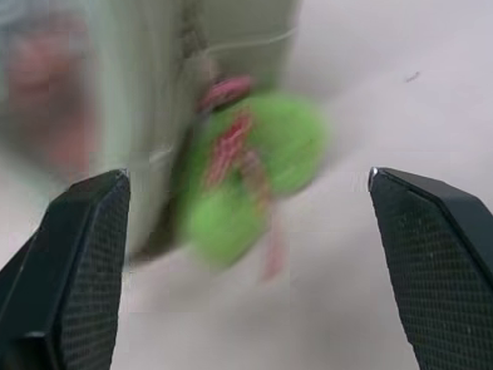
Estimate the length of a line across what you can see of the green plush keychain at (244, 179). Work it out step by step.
True size ≈ 7.8 cm
Opposite edges: (214, 262), (277, 92)
Size in the image = sqrt((277 - 214)^2 + (262 - 92)^2) = 181 px
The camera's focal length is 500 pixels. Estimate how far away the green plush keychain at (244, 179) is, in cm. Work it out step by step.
Distance = focal length * true size / size in the image = 500 * 7.8 / 181 = 21.5 cm
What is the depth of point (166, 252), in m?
0.194
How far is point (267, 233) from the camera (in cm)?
19.9
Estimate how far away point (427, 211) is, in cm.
7.9
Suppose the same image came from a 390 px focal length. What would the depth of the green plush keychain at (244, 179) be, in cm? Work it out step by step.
Distance = focal length * true size / size in the image = 390 * 7.8 / 181 = 16.8 cm
